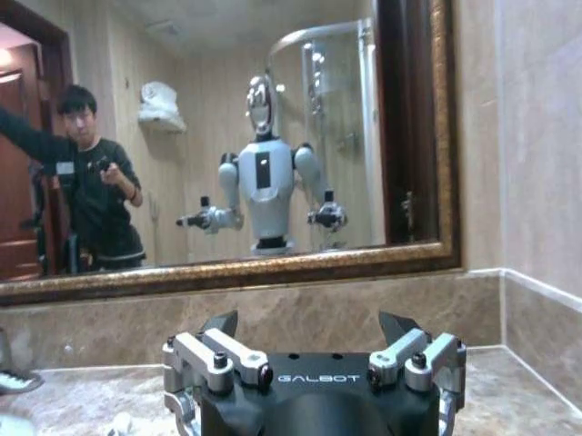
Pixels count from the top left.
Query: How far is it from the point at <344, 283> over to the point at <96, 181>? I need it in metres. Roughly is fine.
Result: Just about 1.54 m.
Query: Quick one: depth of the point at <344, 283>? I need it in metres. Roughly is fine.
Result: Maybe 0.66 m.
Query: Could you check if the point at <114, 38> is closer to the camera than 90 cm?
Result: no
